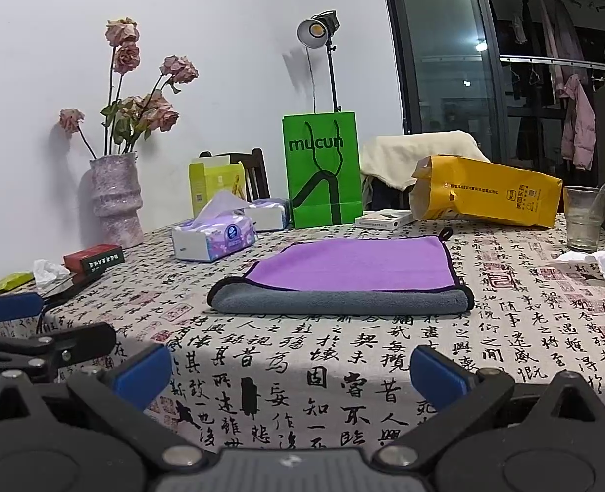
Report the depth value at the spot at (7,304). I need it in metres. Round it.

0.20 metres

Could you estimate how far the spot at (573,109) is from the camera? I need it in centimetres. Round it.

232 centimetres

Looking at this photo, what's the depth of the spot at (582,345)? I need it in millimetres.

252 millimetres

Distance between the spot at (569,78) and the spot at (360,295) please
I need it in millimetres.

3171 millimetres

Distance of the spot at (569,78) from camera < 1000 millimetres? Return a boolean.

False

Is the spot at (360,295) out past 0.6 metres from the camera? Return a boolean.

False

